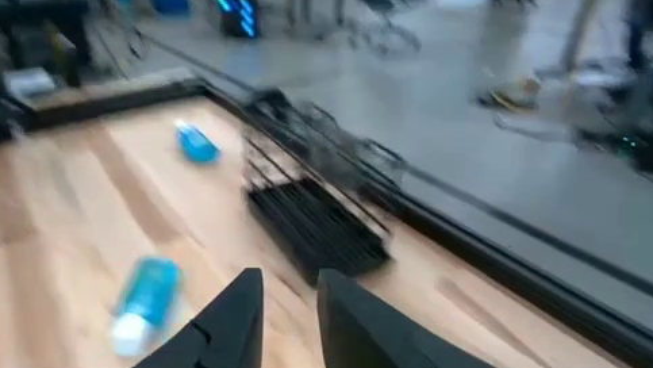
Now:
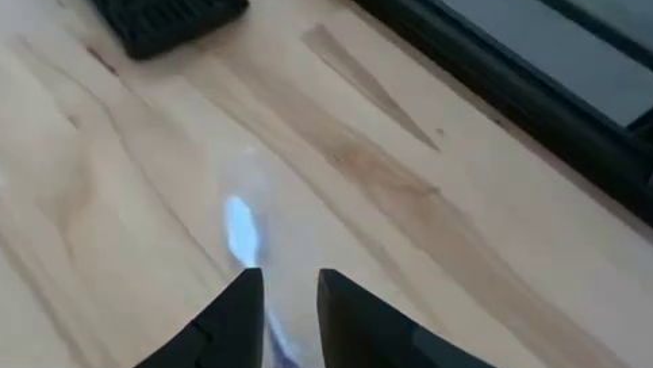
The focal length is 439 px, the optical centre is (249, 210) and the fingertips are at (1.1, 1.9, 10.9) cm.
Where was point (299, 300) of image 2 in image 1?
out of view
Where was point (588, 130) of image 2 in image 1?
out of view
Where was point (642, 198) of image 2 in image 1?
out of view
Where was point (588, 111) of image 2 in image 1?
out of view
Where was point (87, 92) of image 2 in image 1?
[280, 307]
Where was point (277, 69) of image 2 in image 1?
[417, 305]
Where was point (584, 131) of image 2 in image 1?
out of view
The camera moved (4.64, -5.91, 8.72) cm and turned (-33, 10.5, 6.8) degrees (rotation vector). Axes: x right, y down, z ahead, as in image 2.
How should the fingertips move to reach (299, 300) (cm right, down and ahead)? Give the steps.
In image 1: out of view, so can't triangulate
Depth by eye ≈ 19.6 cm
Right of the camera = (x - centre x) * depth / focal length = (299 - 249) * 19.6 / 439 = 2.2 cm
Down from the camera = (y - centre y) * depth / focal length = (300 - 210) * 19.6 / 439 = 4.0 cm
Offset = (right, down, depth) - fingertips = (2.2, 4.0, 19.6) - (1.1, 1.9, 10.9) = (1.1, 2.1, 8.7) cm
Between the fingers? no
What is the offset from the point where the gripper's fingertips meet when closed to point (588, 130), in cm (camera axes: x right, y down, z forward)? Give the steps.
In image 1: out of view, so can't triangulate
Depth by eye ≈ 21.8 cm
Right of the camera ≈ 17.1 cm
Down from the camera ≈ -4.0 cm
Offset = (right, down, depth) - fingertips = (17.1, -4.0, 21.8) - (1.1, 1.9, 10.9) = (16.0, -5.9, 10.9) cm
Between the fingers? no
